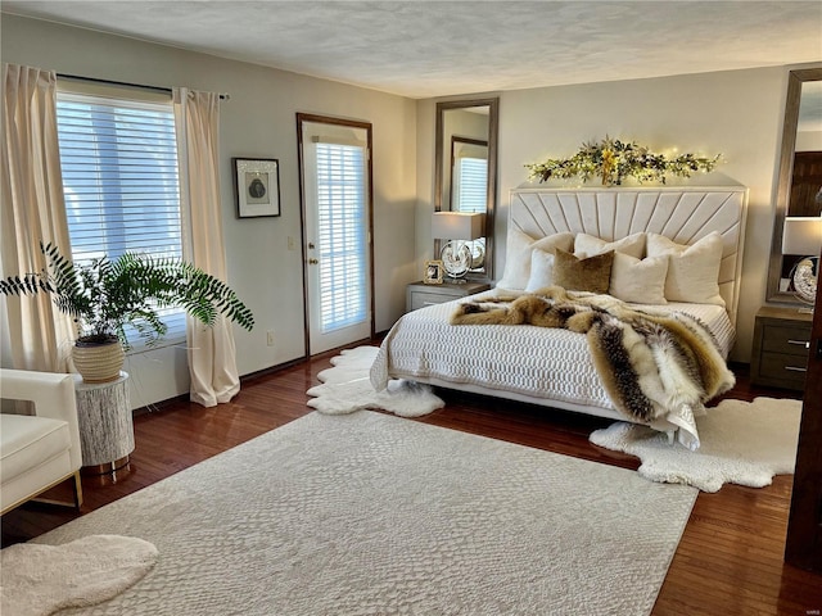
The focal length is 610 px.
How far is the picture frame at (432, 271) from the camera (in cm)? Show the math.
Endpoints: (433, 260), (433, 284)
Real size ≈ 25.0 cm
Size in pixels = 284 - 260 = 24 px
Depth = focal length * real size / size in pixels = 610 * 25.0 / 24 = 635.4 cm
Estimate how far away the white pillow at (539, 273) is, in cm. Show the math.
Endpoints: (540, 249), (533, 292)
Real size ≈ 37.1 cm
Size in pixels = sqrt((540 - 533)^2 + (292 - 249)^2) = 44 px
Depth = focal length * real size / size in pixels = 610 * 37.1 / 44 = 514.3 cm
